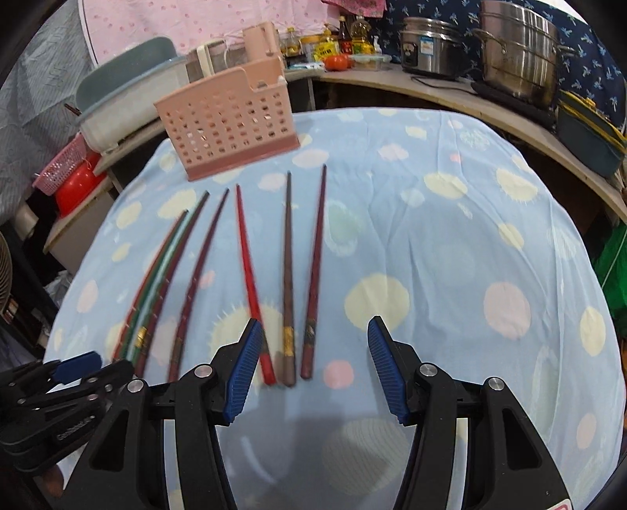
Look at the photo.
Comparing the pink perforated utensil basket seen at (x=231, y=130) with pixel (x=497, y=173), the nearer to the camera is pixel (x=497, y=173).
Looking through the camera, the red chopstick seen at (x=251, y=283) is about 19 centimetres away.
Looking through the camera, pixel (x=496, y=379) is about 6 centimetres away.
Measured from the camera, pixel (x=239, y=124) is 29 centimetres away.
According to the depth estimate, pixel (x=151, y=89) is 45 centimetres from the camera.
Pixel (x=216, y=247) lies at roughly 22 centimetres from the camera.
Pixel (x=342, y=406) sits 13 centimetres from the camera.
